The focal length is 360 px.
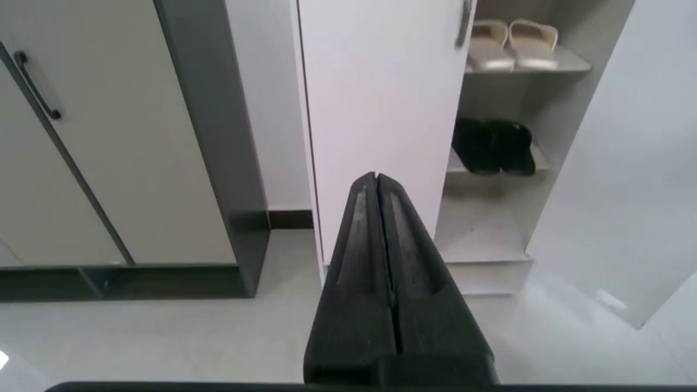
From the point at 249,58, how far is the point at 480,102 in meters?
0.599

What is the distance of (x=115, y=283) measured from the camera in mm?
1037

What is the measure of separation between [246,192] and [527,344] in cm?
82.3

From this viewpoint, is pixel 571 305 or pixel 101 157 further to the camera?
pixel 571 305

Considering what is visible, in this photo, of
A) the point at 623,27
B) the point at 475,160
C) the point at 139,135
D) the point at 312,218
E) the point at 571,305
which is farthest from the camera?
the point at 312,218

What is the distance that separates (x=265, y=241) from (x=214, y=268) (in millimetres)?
179

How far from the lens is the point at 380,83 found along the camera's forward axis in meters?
0.620

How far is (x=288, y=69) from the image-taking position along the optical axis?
0.906 m

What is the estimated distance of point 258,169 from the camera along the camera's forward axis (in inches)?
42.67

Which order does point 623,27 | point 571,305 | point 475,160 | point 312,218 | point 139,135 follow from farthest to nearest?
point 312,218 → point 571,305 → point 475,160 → point 139,135 → point 623,27

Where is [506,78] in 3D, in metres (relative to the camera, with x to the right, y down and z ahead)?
(0.416, -0.315, 0.911)

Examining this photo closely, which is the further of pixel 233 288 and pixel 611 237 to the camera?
pixel 233 288

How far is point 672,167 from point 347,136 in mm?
531

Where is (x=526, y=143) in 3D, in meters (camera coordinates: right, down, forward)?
(0.427, -0.140, 0.836)

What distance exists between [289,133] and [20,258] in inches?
29.29

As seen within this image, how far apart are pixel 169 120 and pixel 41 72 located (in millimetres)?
206

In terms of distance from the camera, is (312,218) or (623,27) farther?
(312,218)

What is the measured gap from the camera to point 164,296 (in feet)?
3.344

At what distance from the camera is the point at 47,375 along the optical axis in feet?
2.948

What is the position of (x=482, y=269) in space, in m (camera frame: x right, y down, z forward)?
(0.387, 0.180, 0.997)

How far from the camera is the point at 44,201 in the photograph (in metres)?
0.804

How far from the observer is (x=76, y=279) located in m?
1.013

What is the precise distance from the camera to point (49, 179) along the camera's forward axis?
2.500ft
